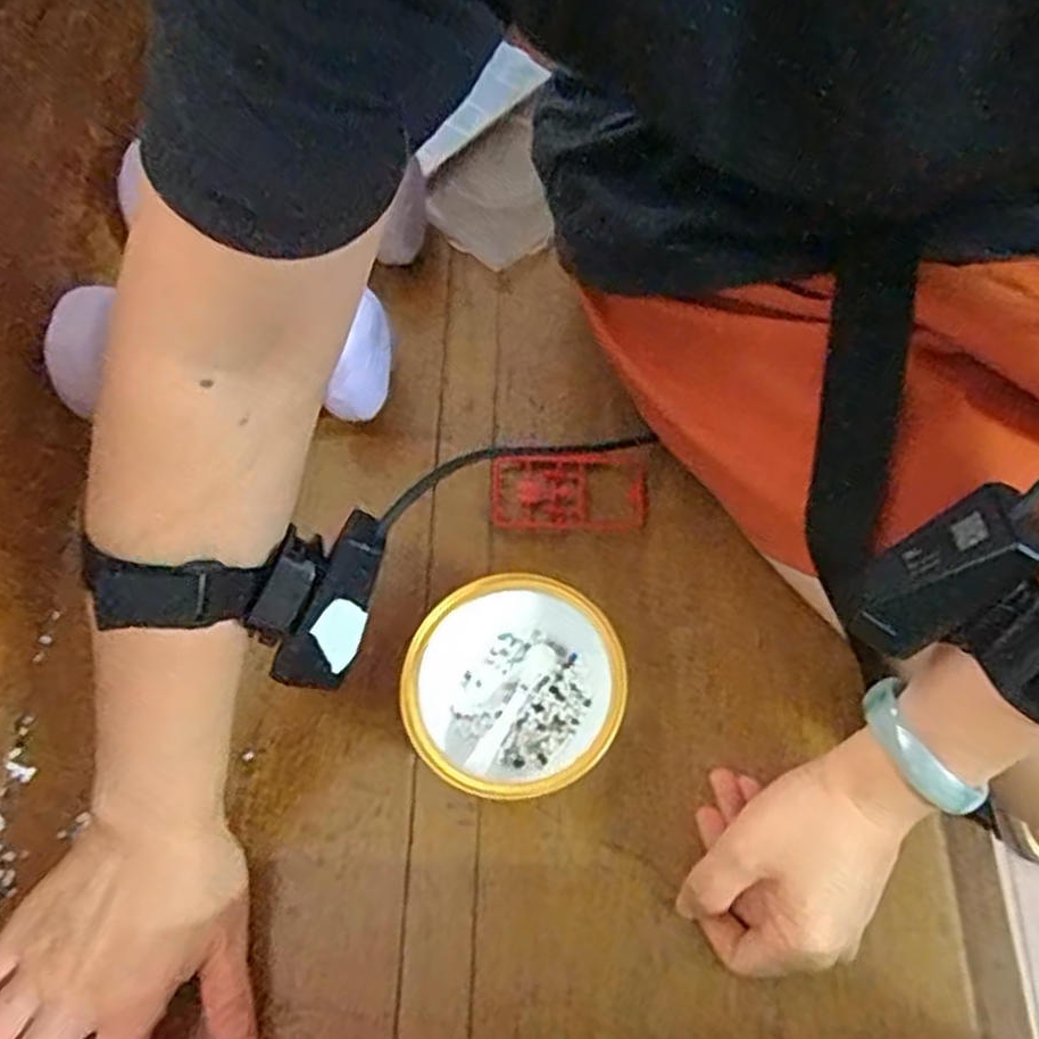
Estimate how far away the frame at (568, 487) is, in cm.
47.7
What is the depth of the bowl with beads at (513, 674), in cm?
40.8
